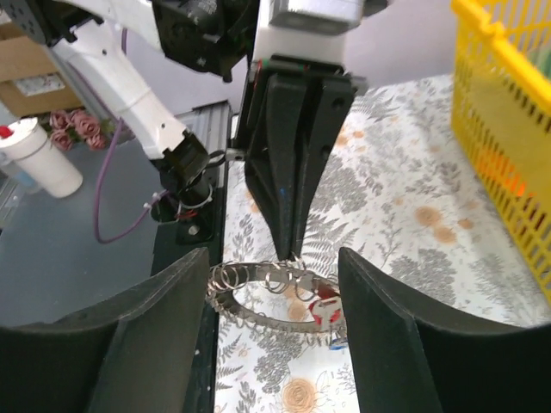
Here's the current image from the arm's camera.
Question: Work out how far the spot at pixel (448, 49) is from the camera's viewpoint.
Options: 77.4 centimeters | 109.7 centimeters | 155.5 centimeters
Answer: 77.4 centimeters

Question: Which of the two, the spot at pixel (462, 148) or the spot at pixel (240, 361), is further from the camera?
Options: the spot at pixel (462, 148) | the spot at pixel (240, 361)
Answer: the spot at pixel (462, 148)

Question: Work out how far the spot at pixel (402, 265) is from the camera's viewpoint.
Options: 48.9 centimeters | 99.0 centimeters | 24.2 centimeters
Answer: 48.9 centimeters

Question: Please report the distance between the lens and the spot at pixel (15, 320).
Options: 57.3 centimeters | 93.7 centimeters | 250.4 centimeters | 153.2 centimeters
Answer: 57.3 centimeters

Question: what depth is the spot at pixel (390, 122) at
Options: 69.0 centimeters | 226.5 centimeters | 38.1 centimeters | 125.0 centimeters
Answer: 69.0 centimeters

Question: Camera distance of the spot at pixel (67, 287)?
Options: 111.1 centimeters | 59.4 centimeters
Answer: 59.4 centimeters

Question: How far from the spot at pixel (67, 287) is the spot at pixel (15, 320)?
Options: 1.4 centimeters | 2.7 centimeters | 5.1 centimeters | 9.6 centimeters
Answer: 9.6 centimeters

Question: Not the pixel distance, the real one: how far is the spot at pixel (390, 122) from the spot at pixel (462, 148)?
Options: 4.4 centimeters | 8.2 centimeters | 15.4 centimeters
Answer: 15.4 centimeters

